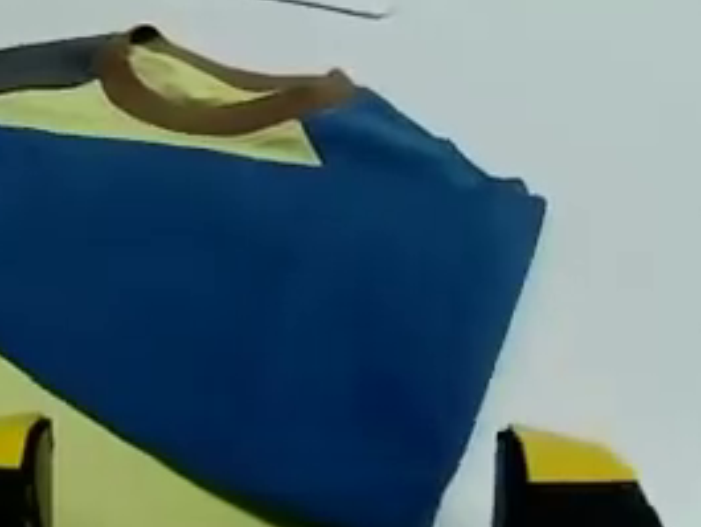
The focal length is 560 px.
Q1. how much farther is pixel (154, 35) compared to pixel (443, 390)
Report lengths in cm. Reply in plain English.
A1. Pixel (154, 35) is 12.4 cm farther back.

Q2. how much farther is the blue sleeve @ (210, 271) compared to pixel (107, 491)
Report lengths in cm. Reply in plain English.
A2. The blue sleeve @ (210, 271) is 4.7 cm farther back.

Q3. Quick one: depth of pixel (64, 181)? Report lengths in cm. Reply in plain English.
A3. 20.7 cm or so.

Q4. Less than 40 cm from the camera: is that where pixel (302, 226) is?
A4. yep

Q5. Estimate depth: pixel (448, 250). Report lengths in cm. Reply in plain English.
A5. Estimated at 20.1 cm.

Q6. how far apart pixel (302, 226) and the blue sleeve @ (210, 271)
Report lengths in cm. Reply in plain English.
A6. Close to 3.8 cm.

